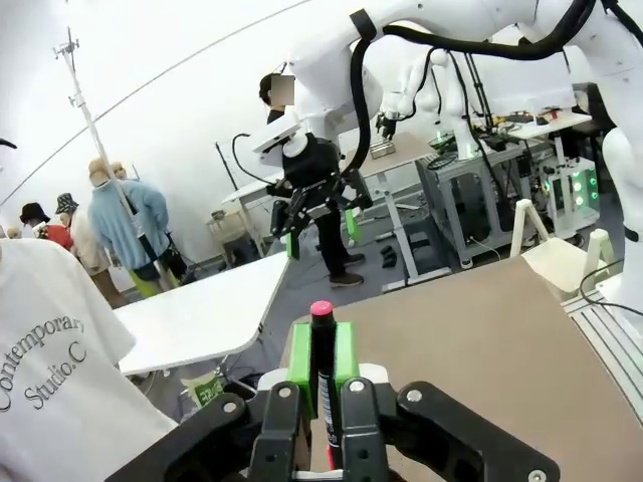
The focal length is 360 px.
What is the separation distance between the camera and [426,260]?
271.3 centimetres

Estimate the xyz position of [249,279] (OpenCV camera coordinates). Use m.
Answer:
(-0.277, 0.117, 1.332)

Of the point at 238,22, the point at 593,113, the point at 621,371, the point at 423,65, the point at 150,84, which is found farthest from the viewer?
the point at 150,84

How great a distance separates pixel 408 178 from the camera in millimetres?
4268

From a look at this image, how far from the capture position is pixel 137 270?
2.542 m

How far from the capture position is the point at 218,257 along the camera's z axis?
16.143 feet

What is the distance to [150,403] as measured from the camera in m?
0.595

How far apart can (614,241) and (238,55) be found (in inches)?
164.69

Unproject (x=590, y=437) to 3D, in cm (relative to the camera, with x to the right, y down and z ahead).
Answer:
(35.6, 25.4, 34.7)

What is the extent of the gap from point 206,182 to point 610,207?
4440 mm

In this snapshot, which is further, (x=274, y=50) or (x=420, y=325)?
(x=274, y=50)

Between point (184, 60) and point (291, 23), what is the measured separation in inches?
55.00

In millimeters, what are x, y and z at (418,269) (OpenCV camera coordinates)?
(700, 161, 2658)

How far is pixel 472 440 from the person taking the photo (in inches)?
3.36

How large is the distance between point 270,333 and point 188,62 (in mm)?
3383

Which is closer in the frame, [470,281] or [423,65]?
[470,281]

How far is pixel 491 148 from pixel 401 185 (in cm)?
213.8

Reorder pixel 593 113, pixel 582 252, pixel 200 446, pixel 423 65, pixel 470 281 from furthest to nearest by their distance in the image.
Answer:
pixel 593 113 > pixel 423 65 > pixel 582 252 > pixel 470 281 > pixel 200 446

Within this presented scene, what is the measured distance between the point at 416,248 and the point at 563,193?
4.125ft

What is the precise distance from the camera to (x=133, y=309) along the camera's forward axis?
1.544 meters

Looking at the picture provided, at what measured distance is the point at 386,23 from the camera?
47.1cm

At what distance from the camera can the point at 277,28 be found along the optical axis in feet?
12.037
